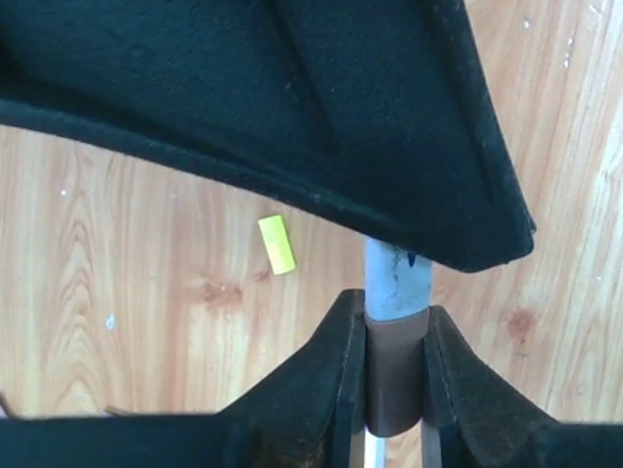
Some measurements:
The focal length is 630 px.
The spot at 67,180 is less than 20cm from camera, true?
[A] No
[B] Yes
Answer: A
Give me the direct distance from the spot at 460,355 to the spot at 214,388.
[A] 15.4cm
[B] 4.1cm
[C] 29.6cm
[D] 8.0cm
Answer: C
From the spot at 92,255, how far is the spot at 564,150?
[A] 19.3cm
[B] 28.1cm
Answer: B
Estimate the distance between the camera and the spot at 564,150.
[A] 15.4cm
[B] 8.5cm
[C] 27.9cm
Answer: C
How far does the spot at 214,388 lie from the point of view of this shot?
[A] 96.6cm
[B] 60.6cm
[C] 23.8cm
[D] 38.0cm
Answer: D
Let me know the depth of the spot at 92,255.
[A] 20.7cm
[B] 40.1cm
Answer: B
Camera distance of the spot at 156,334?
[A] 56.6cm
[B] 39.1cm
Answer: B
